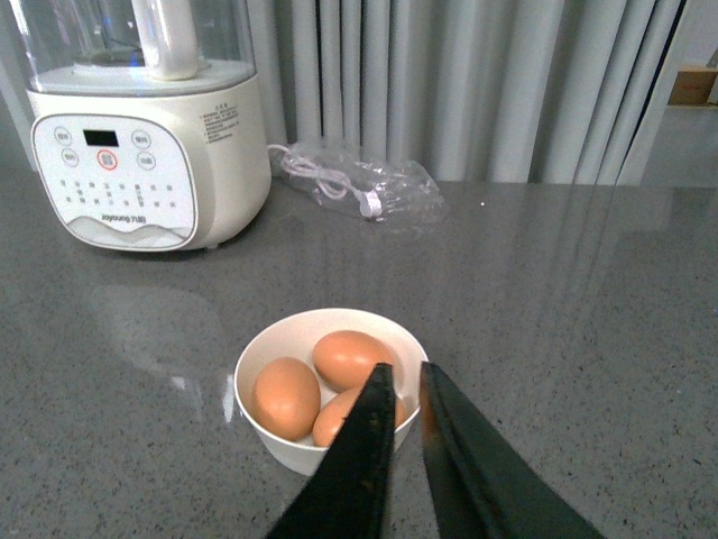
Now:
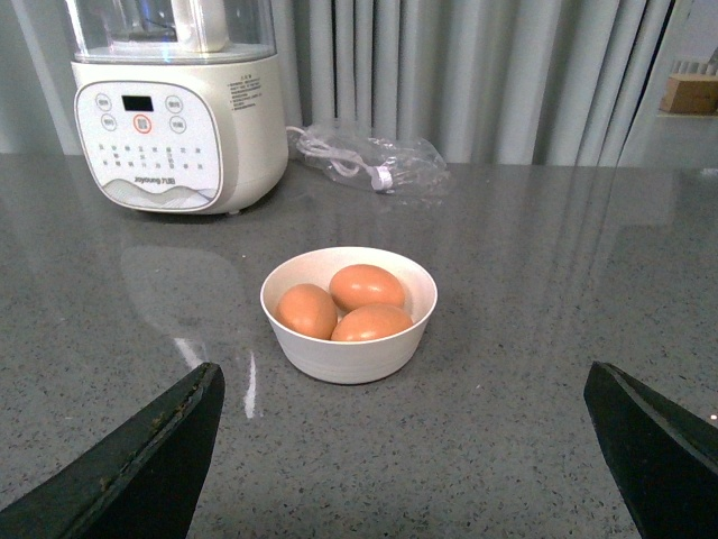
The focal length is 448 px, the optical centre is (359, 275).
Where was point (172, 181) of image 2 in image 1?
[142, 219]
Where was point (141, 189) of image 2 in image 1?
[109, 227]
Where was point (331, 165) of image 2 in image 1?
[317, 187]
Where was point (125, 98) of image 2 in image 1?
[86, 132]
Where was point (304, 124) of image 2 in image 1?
[288, 139]
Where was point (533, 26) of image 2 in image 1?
[530, 39]
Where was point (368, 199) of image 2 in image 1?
[356, 226]
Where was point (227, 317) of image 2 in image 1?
[200, 386]
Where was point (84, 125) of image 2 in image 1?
[43, 159]
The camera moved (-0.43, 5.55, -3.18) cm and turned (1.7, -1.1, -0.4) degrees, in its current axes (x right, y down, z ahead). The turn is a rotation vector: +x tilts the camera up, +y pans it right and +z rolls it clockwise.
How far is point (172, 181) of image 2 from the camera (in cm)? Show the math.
In image 1: (142, 219)
Lens distortion: small
Corrected for the turn = (142, 219) rotated by (-1.7, 1.1, 0.4) degrees = (154, 231)
Parallax in y = 231 - 181 = 50 px
Pixels from centre = 231 - 275 = -44 px
Depth = (focal length * move down - pixels from centre * move ahead) / parallax = (448 * 5.55 - (-44) * (-3.18)) / 50 = (2486.4 - 139.92) / 50 = 2346.48 / 50 = 46.9 cm
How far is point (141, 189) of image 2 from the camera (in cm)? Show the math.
In image 1: (109, 227)
Lens distortion: small
Corrected for the turn = (109, 227) rotated by (-1.7, 1.1, 0.4) degrees = (121, 239)
Parallax in y = 239 - 189 = 50 px
Pixels from centre = 239 - 275 = -36 px
Depth = (focal length * move down - pixels from centre * move ahead) / parallax = (448 * 5.55 - (-36) * (-3.18)) / 50 = (2486.4 - 114.48) / 50 = 2371.92 / 50 = 47.4 cm
